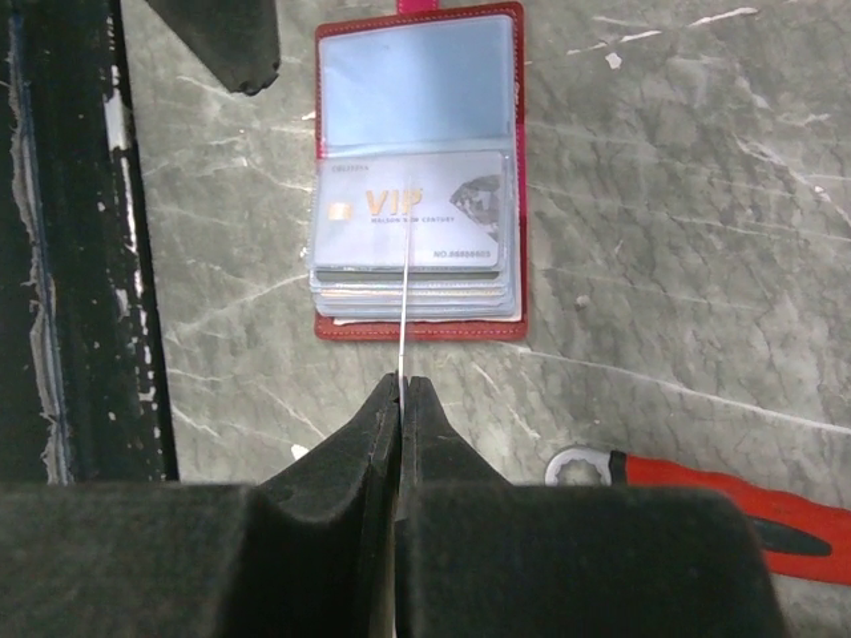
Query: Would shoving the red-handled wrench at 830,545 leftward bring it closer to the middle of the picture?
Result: yes
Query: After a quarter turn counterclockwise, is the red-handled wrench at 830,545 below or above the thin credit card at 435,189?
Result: above
